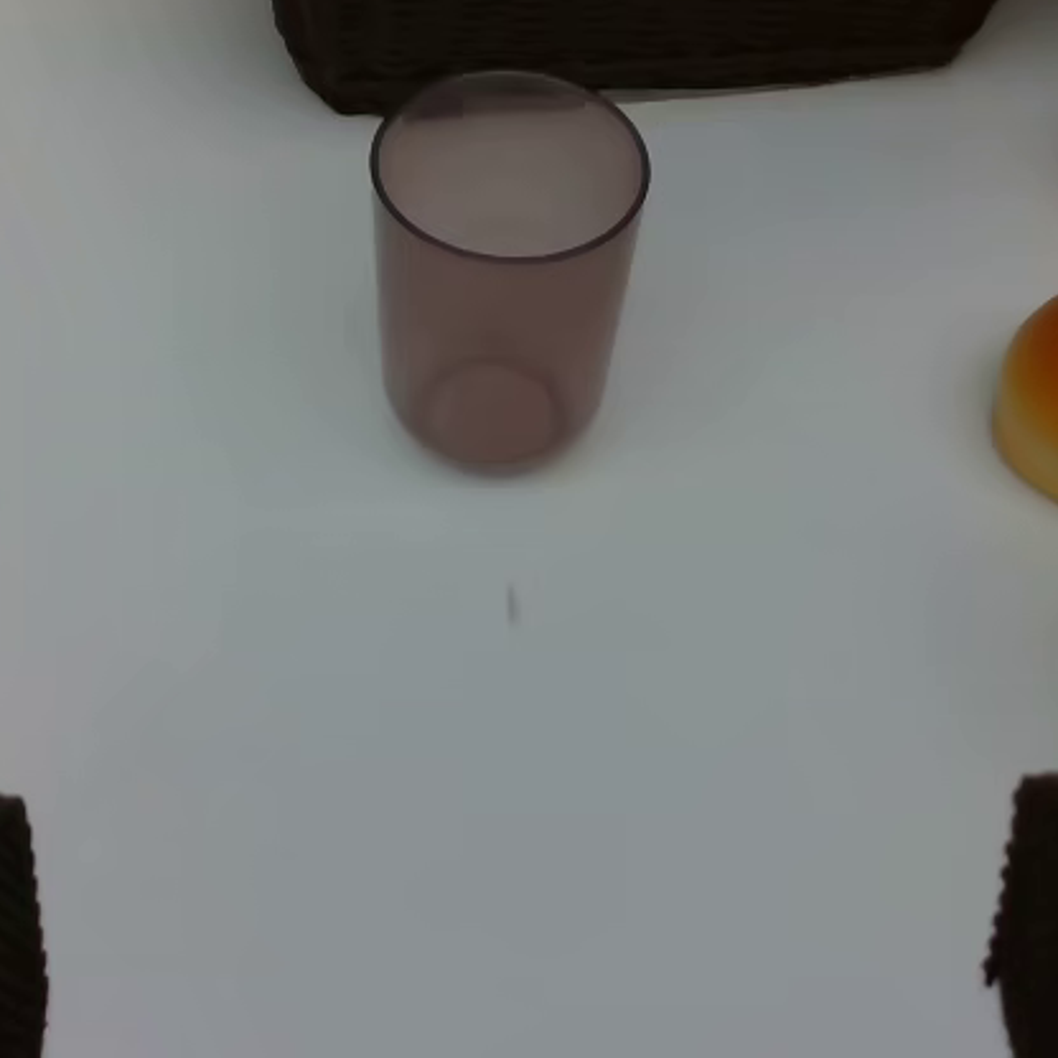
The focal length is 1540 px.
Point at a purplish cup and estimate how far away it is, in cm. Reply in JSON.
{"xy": [507, 268], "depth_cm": 35.2}
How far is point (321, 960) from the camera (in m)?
0.349
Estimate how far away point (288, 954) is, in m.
0.349
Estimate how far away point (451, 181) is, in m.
0.393
